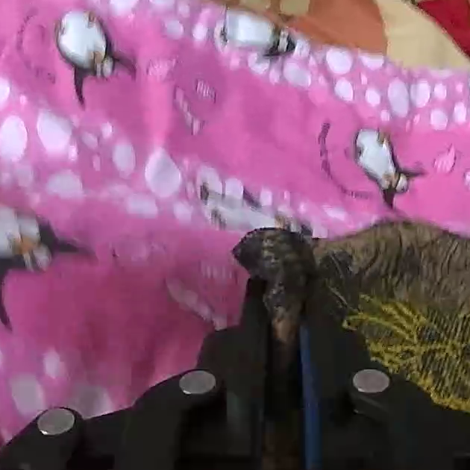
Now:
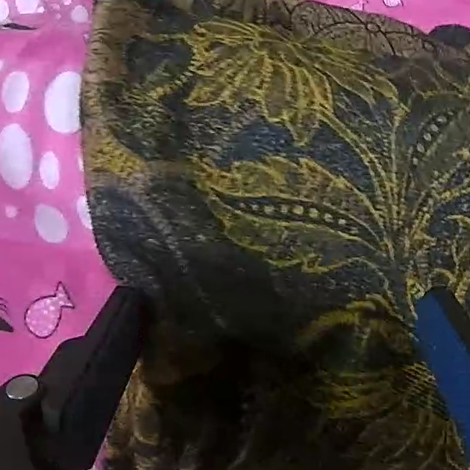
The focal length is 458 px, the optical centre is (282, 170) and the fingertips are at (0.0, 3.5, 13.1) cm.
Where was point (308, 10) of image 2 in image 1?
[440, 248]
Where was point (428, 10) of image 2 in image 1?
out of view
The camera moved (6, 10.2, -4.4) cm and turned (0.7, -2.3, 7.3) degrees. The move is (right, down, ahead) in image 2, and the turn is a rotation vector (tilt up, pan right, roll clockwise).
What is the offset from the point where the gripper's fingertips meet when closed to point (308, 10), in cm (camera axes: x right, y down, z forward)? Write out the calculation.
Match in image 1: (440, 248)
Lens distortion: small
Without the rotation = (440, 248) rotated by (-0.7, 2.3, -7.3) degrees = (470, 233)
Disparity in y = 233 - 10 = 223 px
Pixels from centre = 233 - 170 = 63 px
Depth = (focal length · move down - pixels from centre · move ahead) / disparity = (458 · 10.2 - 63 · (-4.4)) / 223 = (4671.6 - (-277.2)) / 223 = 4948.8 / 223 = 22.2 cm
Right of the camera ≈ 1.3 cm
Down from the camera ≈ -8.1 cm
From the fingertips = (right, down, depth) - fingertips = (1.3, -8.1, 22.2) - (0.0, 3.5, 13.1) = (1.3, -11.6, 9.1) cm
Would the fingertips close on that exact spot? no
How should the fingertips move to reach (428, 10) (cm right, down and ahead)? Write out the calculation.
Match in image 1: out of view, so can't triangulate
Estimated depth ≈ 31.4 cm
Right of the camera ≈ 10.9 cm
Down from the camera ≈ -11.9 cm
From the fingertips = (right, down, depth) - fingertips = (10.9, -11.9, 31.4) - (0.0, 3.5, 13.1) = (10.9, -15.4, 18.3) cm
Would the fingertips close on that exact spot? no
